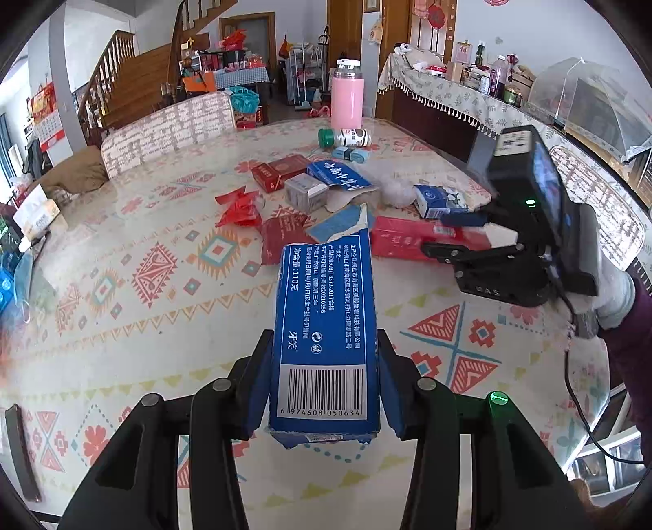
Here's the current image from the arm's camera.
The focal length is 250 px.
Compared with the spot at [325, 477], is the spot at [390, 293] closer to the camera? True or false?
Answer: False
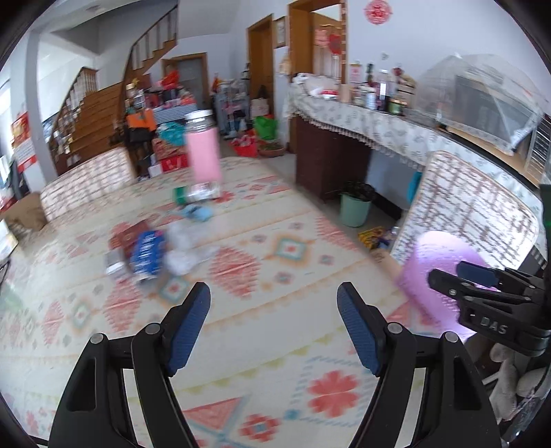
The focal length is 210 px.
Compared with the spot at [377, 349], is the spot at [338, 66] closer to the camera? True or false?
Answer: False
